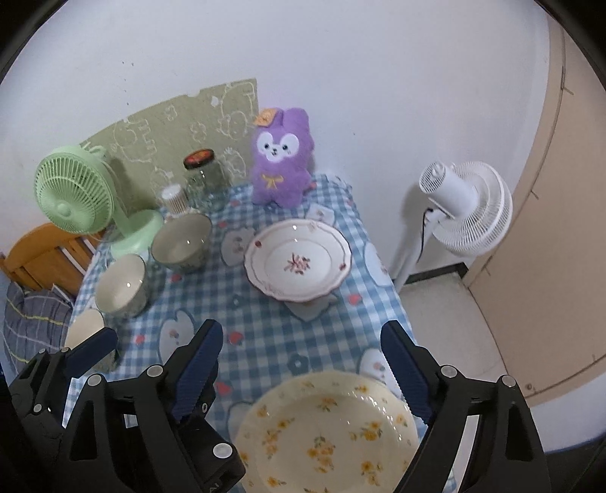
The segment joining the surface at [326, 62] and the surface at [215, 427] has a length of 68 centimeters.
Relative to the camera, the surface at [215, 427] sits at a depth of 24 centimeters.
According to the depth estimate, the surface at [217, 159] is 51 centimeters from the camera.
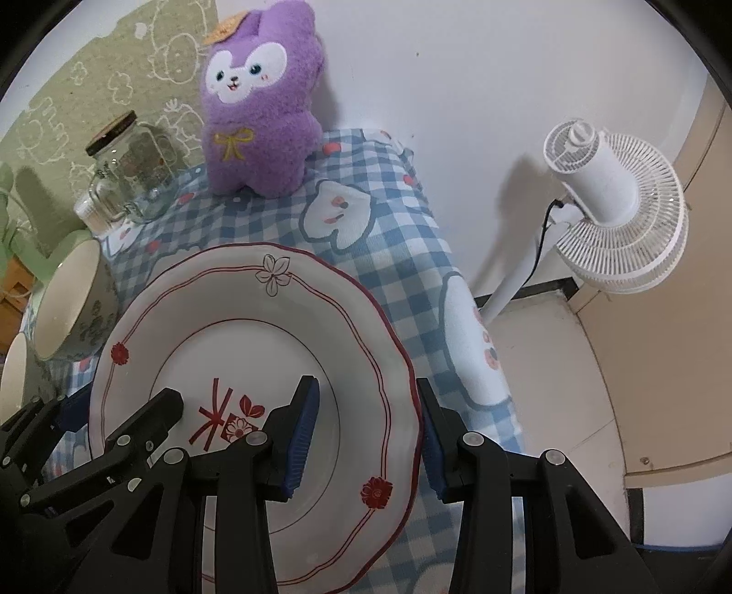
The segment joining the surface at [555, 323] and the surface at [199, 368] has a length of 120 centimeters.
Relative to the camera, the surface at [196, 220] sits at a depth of 25 centimeters.
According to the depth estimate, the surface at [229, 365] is 13 centimeters from the camera.
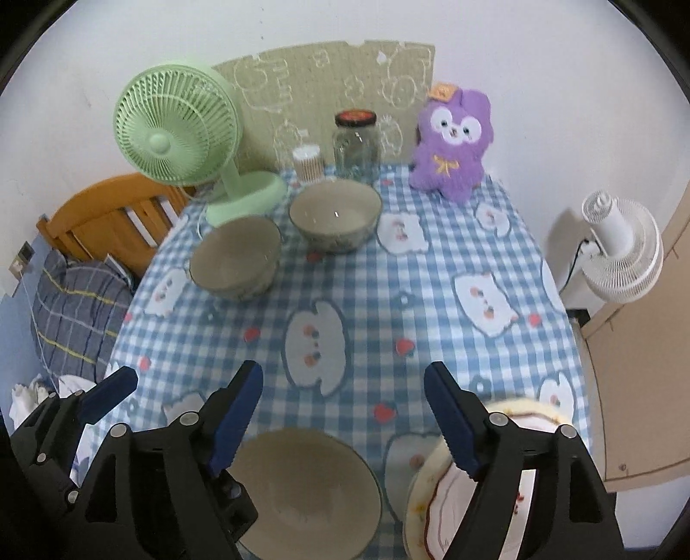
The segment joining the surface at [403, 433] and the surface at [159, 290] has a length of 42 centimeters.
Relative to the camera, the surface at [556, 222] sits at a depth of 57 centimeters.
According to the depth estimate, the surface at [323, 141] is 48 centimeters from the camera.
